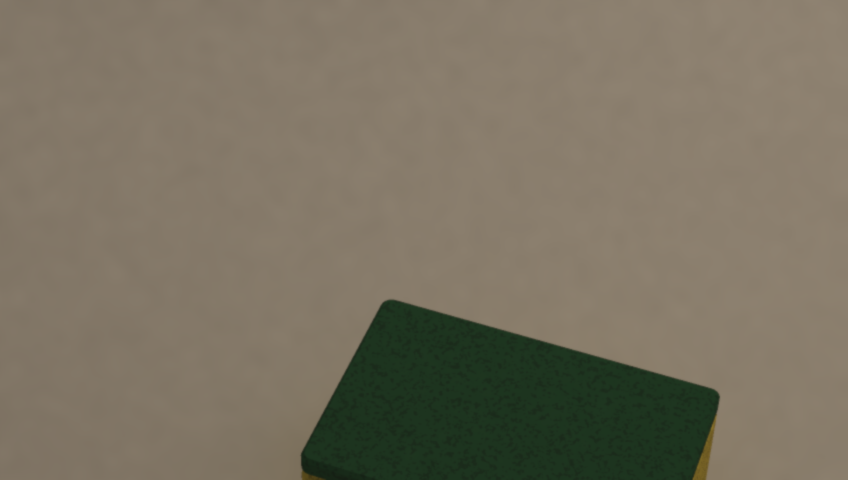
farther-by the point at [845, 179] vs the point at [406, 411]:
12.0 cm
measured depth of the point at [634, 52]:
69.4 cm
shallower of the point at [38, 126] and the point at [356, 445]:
The point at [356, 445]
